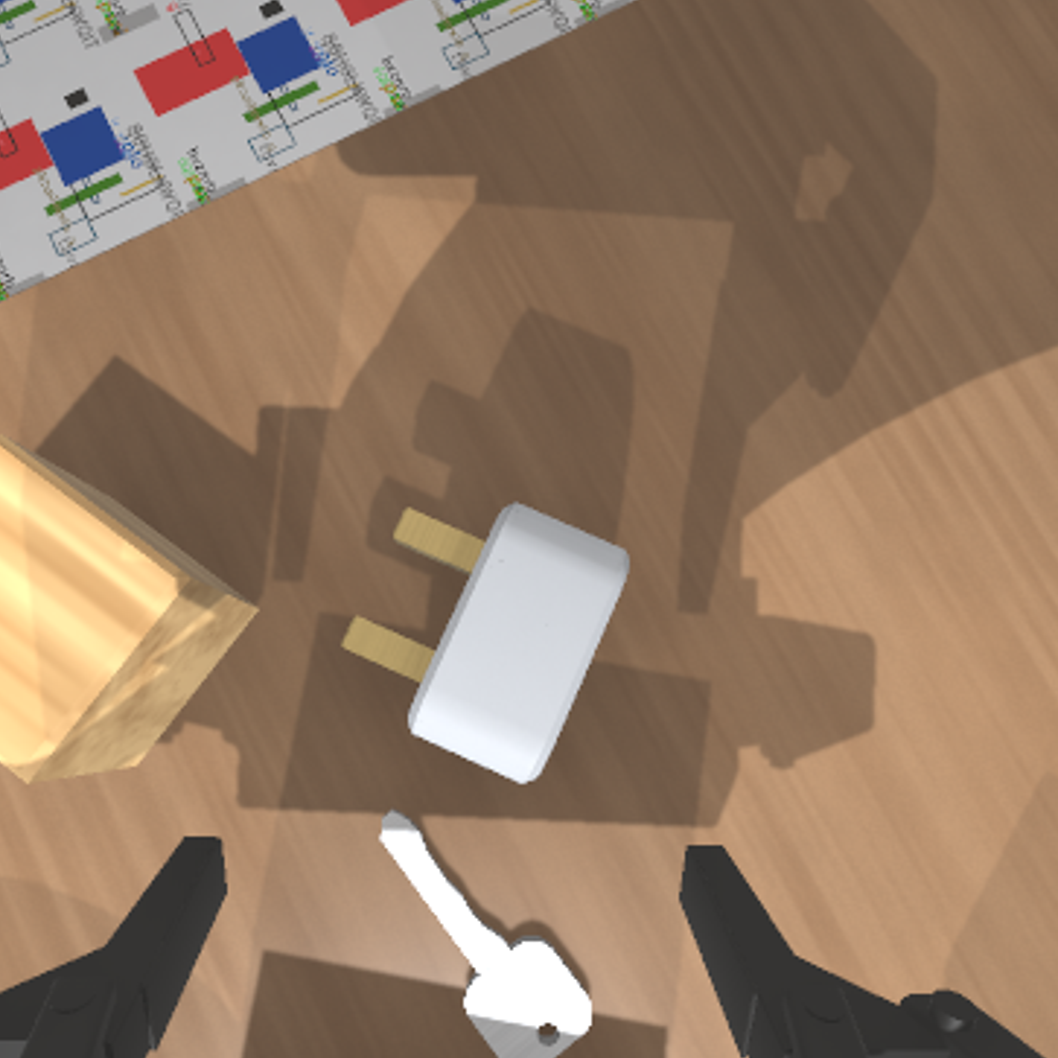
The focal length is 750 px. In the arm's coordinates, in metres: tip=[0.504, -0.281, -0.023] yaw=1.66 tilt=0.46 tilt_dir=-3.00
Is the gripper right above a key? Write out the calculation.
Key: at (505, 972)
Where the gripper would land: (459, 840)
Error right in the picture ~ 0.009 m
Error up in the picture ~ -0.023 m
Picture right, in the arm's axes = (cos(yaw), sin(yaw)) = (cos(1.66), sin(1.66)) = (-0.089, 0.996)
Picture up, in the arm's axes = (-sin(yaw), cos(yaw)) = (-0.996, -0.089)
Move = error right * picture right + error up * picture up = 0.009 * (-0.089, 0.996) + (-0.023) * (-0.996, -0.089) = (0.022, 0.011) m
New position = tip + move = (0.504, -0.281) + (0.022, 0.011) = (0.526, -0.270) m
Length of the move = sqrt(0.022**2 + 0.011**2) = 0.025 m
Lined up (within 0.02 m)? 0.025 >= 0.02, so no
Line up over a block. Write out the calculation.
Block: at (48, 619)
Where the gripper would land: (459, 840)
Error right in the picture ~ -0.061 m
Error up in the picture ~ 0.037 m
Picture right, in the arm's axes = (cos(yaw), sin(yaw)) = (cos(1.66), sin(1.66)) = (-0.089, 0.996)
Picture up, in the arm's axes = (-sin(yaw), cos(yaw)) = (-0.996, -0.089)
Move = error right * picture right + error up * picture up = -0.061 * (-0.089, 0.996) + 0.037 * (-0.996, -0.089) = (-0.031, -0.064) m
New position = tip + move = (0.504, -0.281) + (-0.031, -0.064) = (0.473, -0.345) m
Length of the move = sqrt((-0.031)**2 + (-0.064)**2) = 0.071 m
Already lined up (within 0.02 m)? 0.071 >= 0.02, so no
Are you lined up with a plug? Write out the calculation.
Plug: at (502, 636)
Where the gripper would land: (459, 840)
Error right in the picture ~ 0.007 m
Error up in the picture ~ 0.036 m
Picture right, in the arm's axes = (cos(yaw), sin(yaw)) = (cos(1.66), sin(1.66)) = (-0.089, 0.996)
Picture up, in the arm's axes = (-sin(yaw), cos(yaw)) = (-0.996, -0.089)
Move = error right * picture right + error up * picture up = 0.007 * (-0.089, 0.996) + 0.036 * (-0.996, -0.089) = (-0.036, 0.004) m
New position = tip + move = (0.504, -0.281) + (-0.036, 0.004) = (0.468, -0.277) m
Length of the move = sqrt((-0.036)**2 + 0.004**2) = 0.036 m
Lined up (within 0.02 m)? 0.036 >= 0.02, so no
